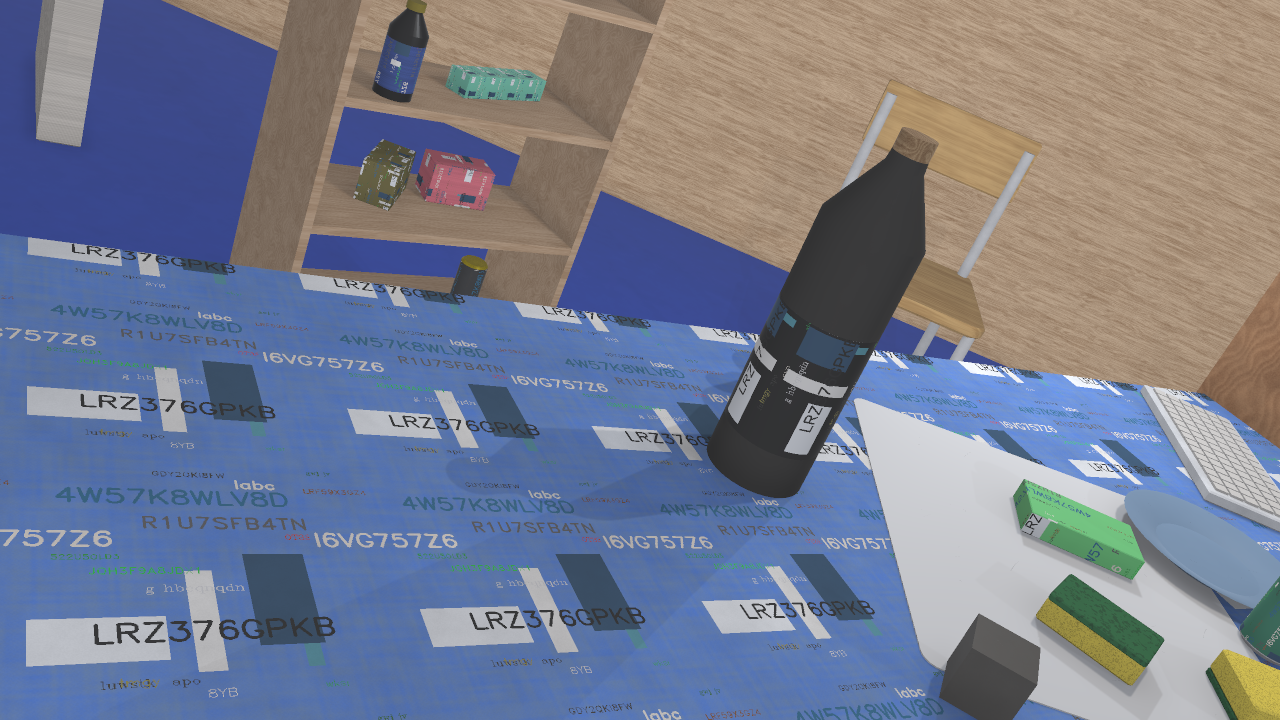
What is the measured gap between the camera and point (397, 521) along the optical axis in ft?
2.363

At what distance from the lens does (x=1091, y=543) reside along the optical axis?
103.3 centimetres

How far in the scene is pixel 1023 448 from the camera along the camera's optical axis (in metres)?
1.224

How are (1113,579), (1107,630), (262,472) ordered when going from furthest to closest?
(1113,579) → (1107,630) → (262,472)

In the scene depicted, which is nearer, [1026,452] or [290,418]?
[290,418]

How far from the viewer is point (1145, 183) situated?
142.64 inches

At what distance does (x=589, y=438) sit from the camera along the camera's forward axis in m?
0.899

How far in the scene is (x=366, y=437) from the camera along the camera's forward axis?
2.583ft

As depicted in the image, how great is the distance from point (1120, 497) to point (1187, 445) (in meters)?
0.258

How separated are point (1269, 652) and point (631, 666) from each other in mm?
651

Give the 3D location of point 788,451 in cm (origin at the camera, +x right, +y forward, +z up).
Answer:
(12.1, 90.4, -7.4)

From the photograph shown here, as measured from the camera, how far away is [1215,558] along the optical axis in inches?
45.07

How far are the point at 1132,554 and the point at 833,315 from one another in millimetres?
418

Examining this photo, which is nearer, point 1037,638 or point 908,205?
point 908,205

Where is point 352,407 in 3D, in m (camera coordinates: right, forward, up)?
(-0.210, 0.813, -0.035)

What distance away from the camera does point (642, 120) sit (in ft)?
12.591

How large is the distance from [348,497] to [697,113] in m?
3.233
